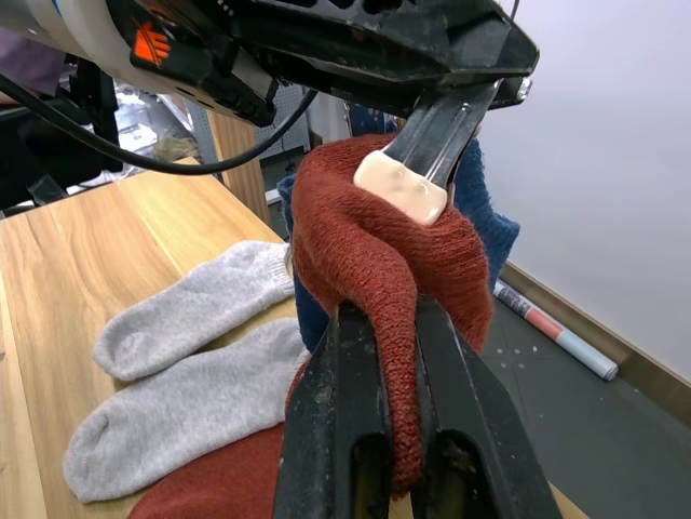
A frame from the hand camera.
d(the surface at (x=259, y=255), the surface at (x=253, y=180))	16.8 centimeters.
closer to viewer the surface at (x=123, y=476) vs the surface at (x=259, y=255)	The surface at (x=123, y=476).
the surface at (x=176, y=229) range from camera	47.5 centimeters.
